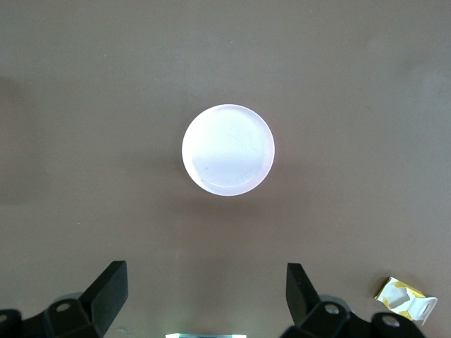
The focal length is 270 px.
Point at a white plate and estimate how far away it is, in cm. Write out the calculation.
Location: (227, 147)
Edge pixels: (182, 149), (274, 149)
Apparent span = 274 − 182 = 92 px
Actual span ≈ 18.5 cm
Distance from the camera = focal length × actual span ÷ apparent span = 270 × 18.5 ÷ 92 = 54.3 cm
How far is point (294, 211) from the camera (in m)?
0.60
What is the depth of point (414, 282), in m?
0.65
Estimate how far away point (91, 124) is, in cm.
53.9
